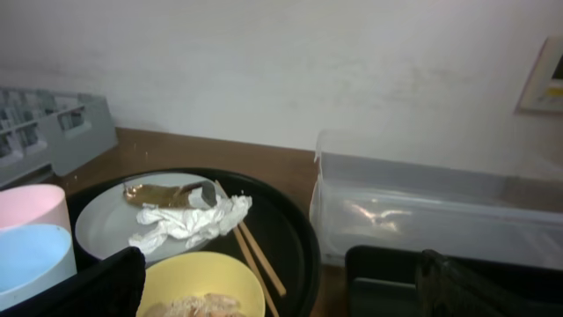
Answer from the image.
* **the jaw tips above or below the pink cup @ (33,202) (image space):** Below.
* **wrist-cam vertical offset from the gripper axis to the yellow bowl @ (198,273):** 5.6in down.
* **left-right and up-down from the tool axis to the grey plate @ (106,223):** 9.0in left, 6.3in down.
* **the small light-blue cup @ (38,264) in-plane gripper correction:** 8.5in left, 4.8in down.
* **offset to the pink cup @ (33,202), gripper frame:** 9.9in left, 3.6in down, 6.7in forward.
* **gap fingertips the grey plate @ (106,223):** 14.2in.
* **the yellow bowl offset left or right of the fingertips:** 3.1in left.
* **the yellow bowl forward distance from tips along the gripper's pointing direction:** 5.1in.
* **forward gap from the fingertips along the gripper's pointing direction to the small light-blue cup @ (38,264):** 4.6in.
